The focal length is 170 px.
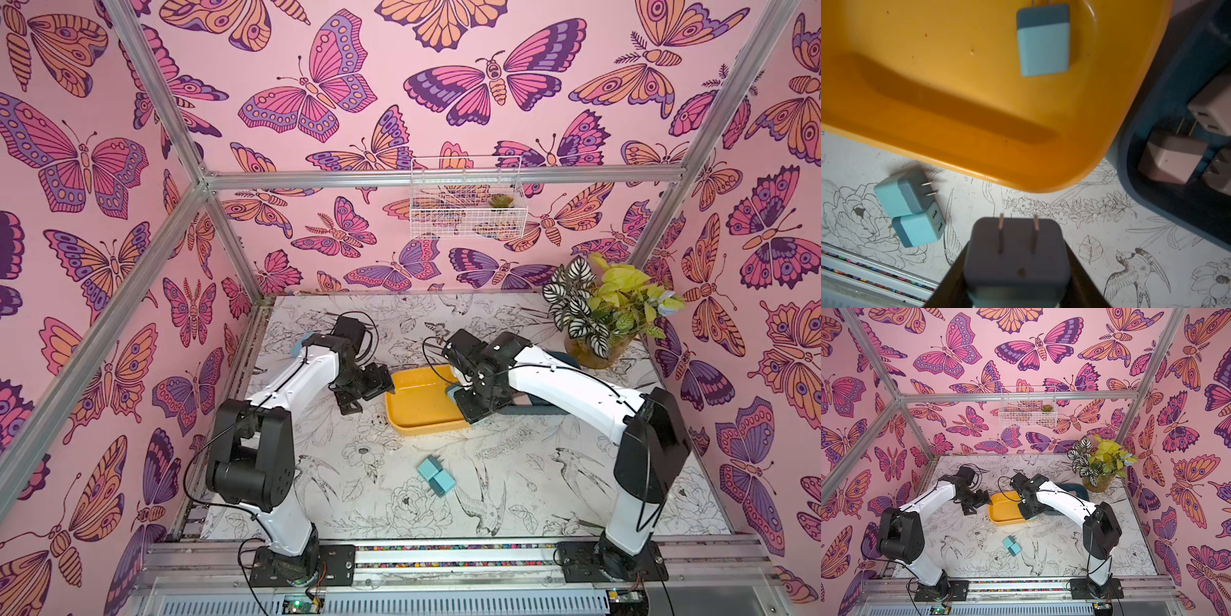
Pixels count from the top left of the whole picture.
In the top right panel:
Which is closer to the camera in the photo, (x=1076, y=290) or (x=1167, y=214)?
(x=1076, y=290)

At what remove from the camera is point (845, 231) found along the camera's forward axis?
0.221 meters

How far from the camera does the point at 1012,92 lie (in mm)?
172

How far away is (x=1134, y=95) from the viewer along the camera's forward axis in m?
0.116

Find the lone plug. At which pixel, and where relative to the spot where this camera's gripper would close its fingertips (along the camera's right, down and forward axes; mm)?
(1042,42), offset (18, -130, 39)

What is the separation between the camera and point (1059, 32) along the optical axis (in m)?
0.134

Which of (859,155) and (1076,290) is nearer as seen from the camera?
(1076,290)

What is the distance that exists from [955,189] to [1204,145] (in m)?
0.261

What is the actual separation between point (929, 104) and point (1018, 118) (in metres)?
0.092

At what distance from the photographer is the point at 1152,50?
10.7 cm

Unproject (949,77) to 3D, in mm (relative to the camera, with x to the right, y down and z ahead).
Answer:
(-76, -70, 164)

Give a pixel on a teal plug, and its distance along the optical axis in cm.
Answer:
(1016, 248), 6.8 cm

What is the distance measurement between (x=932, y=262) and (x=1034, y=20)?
302 millimetres

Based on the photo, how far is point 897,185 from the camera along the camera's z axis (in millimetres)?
172

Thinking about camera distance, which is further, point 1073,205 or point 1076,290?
point 1073,205

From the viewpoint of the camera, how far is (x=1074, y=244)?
0.797 feet

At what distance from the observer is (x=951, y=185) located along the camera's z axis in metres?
0.205

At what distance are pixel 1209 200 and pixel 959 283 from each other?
0.283m

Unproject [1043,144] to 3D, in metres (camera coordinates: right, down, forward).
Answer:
(0.019, -0.009, 0.190)
